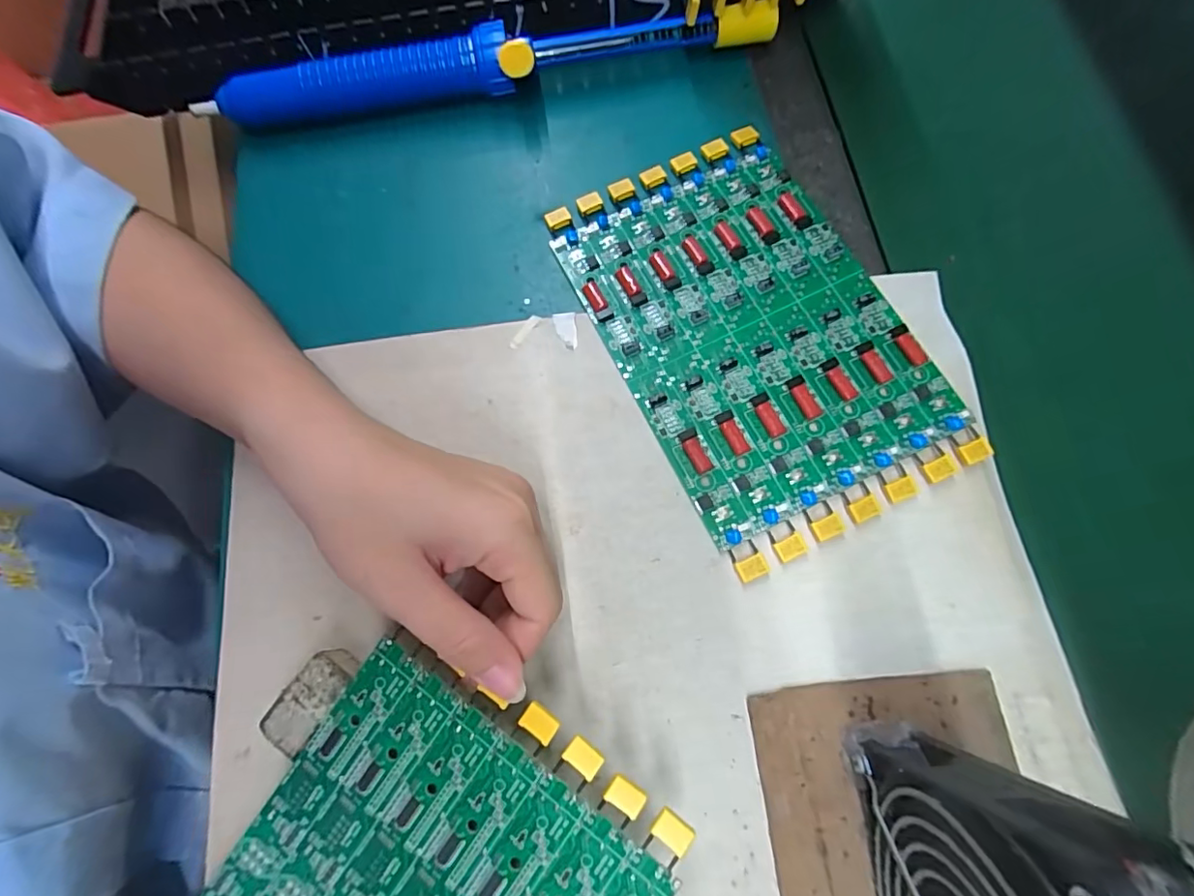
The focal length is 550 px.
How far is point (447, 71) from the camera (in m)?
0.288
